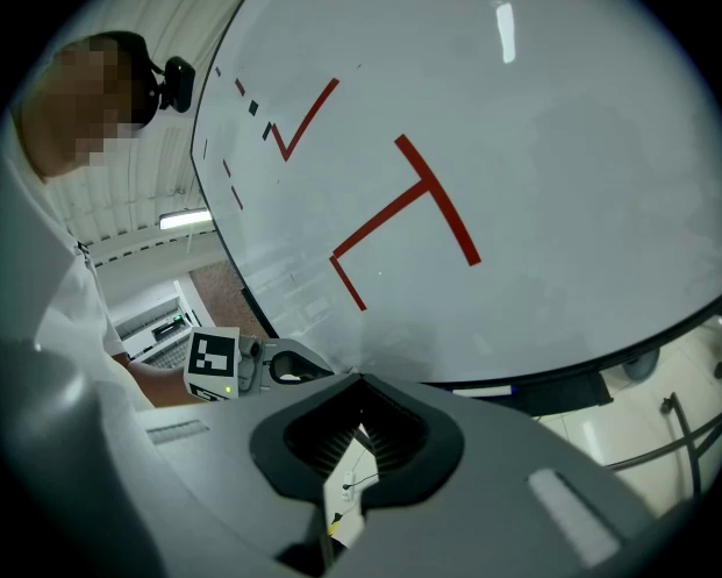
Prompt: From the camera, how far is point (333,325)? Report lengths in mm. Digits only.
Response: 284

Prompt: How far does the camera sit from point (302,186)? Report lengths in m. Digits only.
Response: 0.193

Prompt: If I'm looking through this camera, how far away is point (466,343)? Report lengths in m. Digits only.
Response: 0.164

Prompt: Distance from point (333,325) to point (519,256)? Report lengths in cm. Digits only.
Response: 25.8

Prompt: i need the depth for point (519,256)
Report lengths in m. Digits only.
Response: 0.106

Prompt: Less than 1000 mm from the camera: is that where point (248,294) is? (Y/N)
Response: Y.

